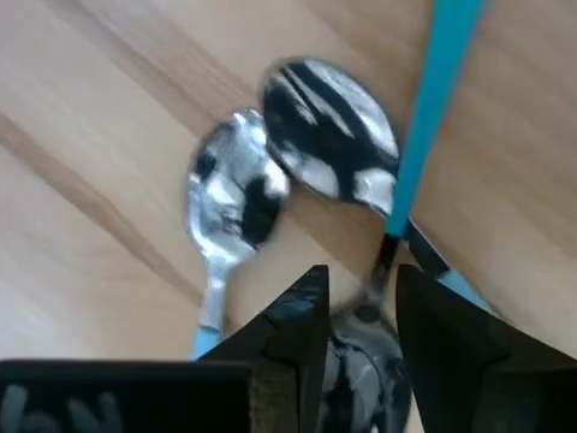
From where this photo was taken, how far away is the largest spoon bowl at pixel (328, 126) in cm? A rough figure will do. Just the number. -> 10
Does the largest spoon bowl at pixel (328, 126) measure less than 9 centimetres from side to side? -> yes
